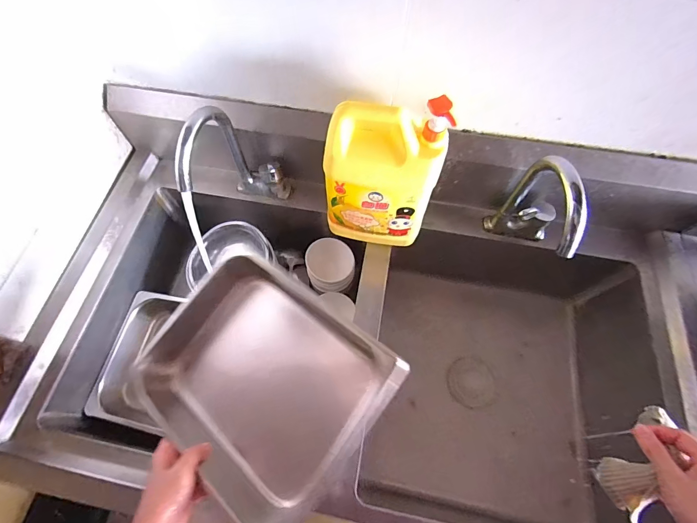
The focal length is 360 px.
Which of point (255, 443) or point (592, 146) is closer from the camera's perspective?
point (255, 443)

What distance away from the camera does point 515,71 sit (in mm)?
572

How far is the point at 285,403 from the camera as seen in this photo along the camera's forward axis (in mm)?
573

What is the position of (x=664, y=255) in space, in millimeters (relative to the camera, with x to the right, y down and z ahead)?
(615, -13, 714)

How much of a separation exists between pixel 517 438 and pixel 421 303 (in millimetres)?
356

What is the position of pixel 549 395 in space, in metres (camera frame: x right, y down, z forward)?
(0.456, 0.305, 0.836)

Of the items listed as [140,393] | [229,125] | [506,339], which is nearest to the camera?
[140,393]

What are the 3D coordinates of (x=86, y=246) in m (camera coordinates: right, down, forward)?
(-0.528, -0.030, 0.700)

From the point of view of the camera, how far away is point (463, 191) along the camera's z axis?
746 mm

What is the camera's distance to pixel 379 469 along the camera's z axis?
0.78 meters

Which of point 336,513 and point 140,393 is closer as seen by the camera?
point 140,393

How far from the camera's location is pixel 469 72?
0.57 meters

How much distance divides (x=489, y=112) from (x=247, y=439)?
67.6 centimetres

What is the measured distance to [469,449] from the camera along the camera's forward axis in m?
0.81

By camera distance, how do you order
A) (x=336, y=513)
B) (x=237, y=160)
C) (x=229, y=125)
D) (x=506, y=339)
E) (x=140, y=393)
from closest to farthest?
1. (x=140, y=393)
2. (x=336, y=513)
3. (x=229, y=125)
4. (x=237, y=160)
5. (x=506, y=339)

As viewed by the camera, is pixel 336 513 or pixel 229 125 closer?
pixel 336 513

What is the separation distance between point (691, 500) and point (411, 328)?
0.55 m

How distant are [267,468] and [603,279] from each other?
0.77m

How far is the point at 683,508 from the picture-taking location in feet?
1.18

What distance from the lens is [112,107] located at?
711mm

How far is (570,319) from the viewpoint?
0.88m

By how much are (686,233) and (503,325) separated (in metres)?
0.40

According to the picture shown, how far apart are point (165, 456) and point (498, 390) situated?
71.4 centimetres
